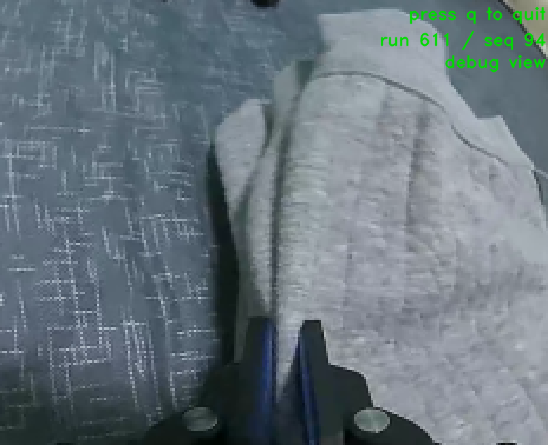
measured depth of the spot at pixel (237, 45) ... 0.294 m
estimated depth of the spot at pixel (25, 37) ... 0.191 m
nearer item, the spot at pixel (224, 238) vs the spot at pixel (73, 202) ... the spot at pixel (73, 202)
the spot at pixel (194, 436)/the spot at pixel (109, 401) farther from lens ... the spot at pixel (109, 401)
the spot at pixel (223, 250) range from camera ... 0.197 m
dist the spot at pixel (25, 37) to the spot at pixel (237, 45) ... 0.148 m
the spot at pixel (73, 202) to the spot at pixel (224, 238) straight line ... 0.068 m
